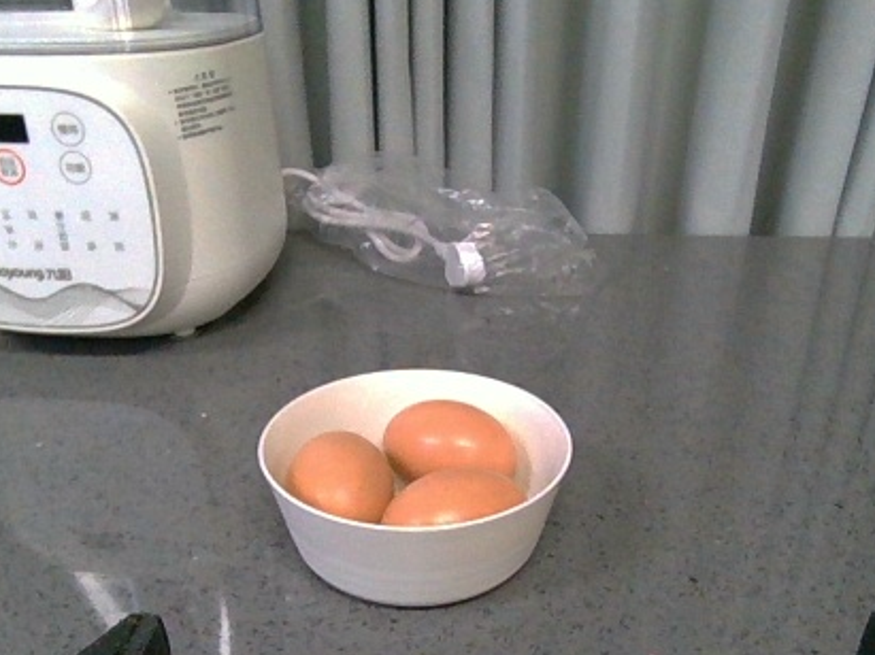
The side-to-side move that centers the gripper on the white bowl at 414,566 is 1.3 cm left.
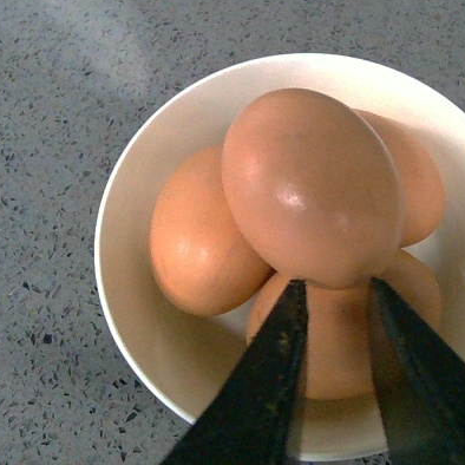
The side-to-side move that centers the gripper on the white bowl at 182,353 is 3.6 cm left.
